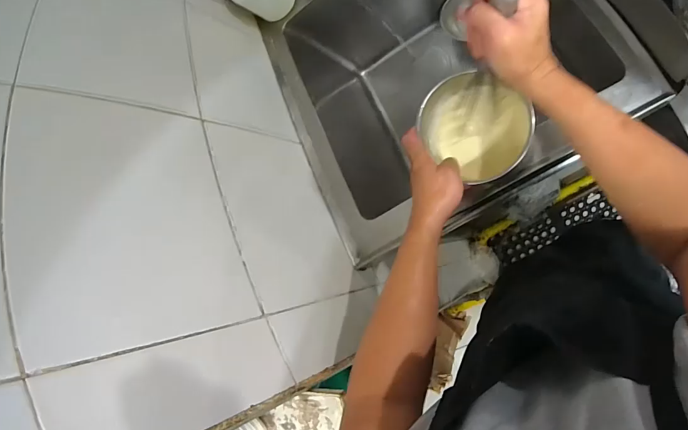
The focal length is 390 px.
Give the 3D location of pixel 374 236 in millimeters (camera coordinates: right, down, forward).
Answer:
(54, 38, 677)

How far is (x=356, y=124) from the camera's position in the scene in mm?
978

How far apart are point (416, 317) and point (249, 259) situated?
223mm

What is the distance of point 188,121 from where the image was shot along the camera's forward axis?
51.6 cm

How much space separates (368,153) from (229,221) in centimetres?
50.8

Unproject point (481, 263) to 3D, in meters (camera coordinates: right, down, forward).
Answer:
(0.452, 0.159, 1.213)

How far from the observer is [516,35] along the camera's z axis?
271 millimetres

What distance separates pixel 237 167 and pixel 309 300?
219 millimetres

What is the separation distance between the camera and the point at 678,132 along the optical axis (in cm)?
41.9

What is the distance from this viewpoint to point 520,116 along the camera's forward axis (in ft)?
1.613

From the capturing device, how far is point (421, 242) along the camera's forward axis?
455 millimetres

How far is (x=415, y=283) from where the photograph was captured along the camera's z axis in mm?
448

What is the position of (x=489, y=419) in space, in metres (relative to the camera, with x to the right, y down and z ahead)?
(0.101, 0.150, 0.238)

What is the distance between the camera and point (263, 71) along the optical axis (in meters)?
0.745

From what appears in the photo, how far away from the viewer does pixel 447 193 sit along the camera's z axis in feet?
1.489
